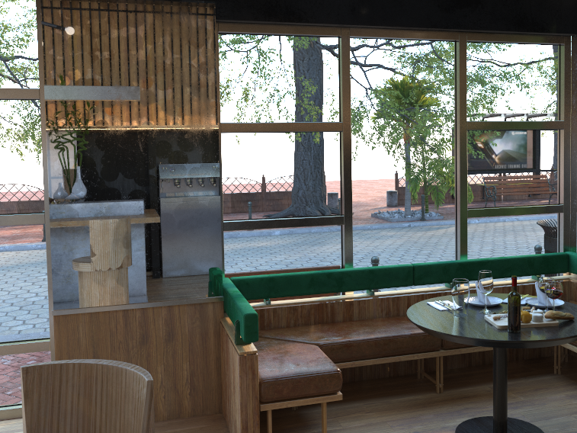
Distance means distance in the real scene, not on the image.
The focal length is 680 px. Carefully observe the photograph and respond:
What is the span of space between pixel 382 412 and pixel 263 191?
175 cm

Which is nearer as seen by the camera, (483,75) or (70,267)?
(70,267)

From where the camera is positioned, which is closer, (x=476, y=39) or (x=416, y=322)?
(x=416, y=322)

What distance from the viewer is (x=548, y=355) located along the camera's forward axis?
544cm

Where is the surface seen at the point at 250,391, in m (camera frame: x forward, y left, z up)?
(3.81, 0.20, -0.96)

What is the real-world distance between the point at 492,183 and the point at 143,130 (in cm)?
279

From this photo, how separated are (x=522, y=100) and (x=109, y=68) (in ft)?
10.6

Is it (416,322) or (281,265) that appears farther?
(281,265)

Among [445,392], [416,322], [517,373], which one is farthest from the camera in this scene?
[517,373]

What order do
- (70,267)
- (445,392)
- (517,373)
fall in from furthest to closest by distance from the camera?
(517,373) > (445,392) > (70,267)

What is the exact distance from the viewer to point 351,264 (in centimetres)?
511

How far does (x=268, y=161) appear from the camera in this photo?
195 inches

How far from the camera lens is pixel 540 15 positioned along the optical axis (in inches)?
204

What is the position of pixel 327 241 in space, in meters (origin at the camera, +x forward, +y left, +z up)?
(5.11, -0.30, -0.19)

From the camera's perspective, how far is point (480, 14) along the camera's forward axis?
5.07 m

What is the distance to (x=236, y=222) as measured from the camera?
4.88 meters

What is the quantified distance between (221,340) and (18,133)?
6.21 feet

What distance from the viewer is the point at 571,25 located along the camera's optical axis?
17.3 ft

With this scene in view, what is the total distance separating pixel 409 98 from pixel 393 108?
0.51ft

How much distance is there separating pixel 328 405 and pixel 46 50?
9.48 ft

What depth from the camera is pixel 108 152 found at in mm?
4271

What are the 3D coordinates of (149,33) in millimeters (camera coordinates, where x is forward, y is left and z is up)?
(4255, 863, 1138)

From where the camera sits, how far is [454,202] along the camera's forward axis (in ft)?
17.5
